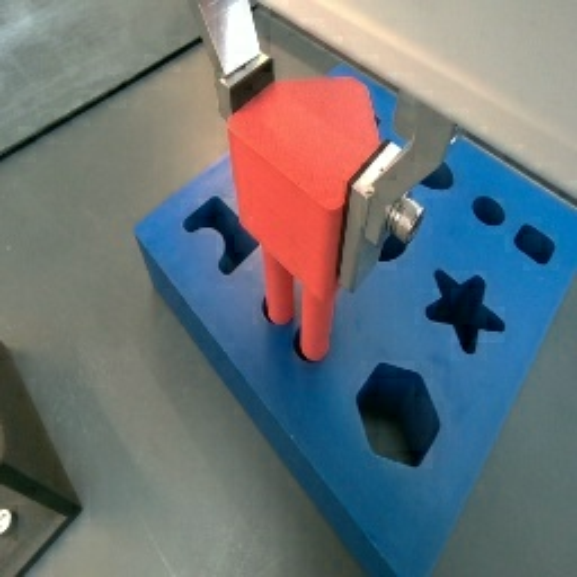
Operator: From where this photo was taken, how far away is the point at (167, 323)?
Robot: approximately 264 mm
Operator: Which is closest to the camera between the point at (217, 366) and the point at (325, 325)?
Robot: the point at (325, 325)
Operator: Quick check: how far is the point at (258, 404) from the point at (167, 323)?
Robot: approximately 103 mm
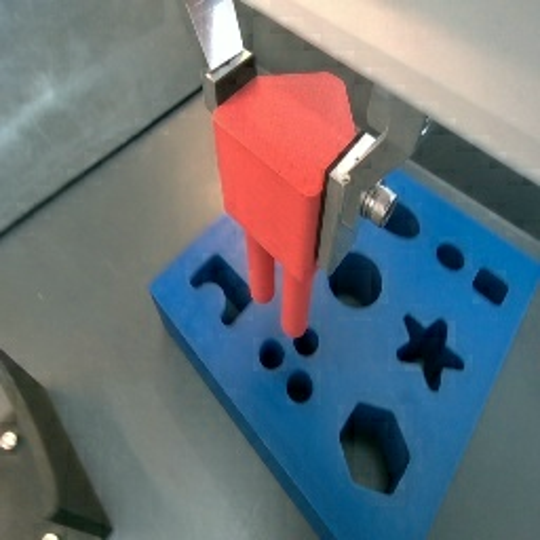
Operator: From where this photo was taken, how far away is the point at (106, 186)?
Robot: approximately 399 mm
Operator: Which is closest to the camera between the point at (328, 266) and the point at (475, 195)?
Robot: the point at (328, 266)
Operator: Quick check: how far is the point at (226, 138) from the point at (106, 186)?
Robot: approximately 328 mm
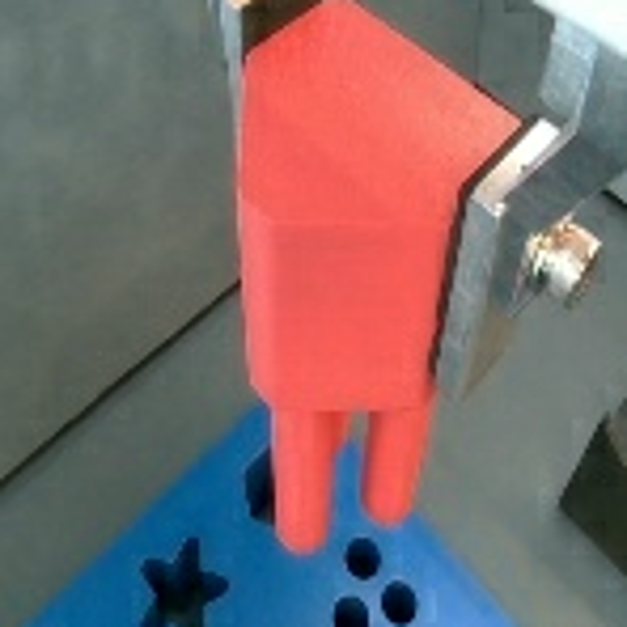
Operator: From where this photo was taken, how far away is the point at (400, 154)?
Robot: approximately 126 mm
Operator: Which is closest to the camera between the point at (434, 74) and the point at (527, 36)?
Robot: the point at (434, 74)
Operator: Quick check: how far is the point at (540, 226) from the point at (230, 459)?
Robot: approximately 284 mm
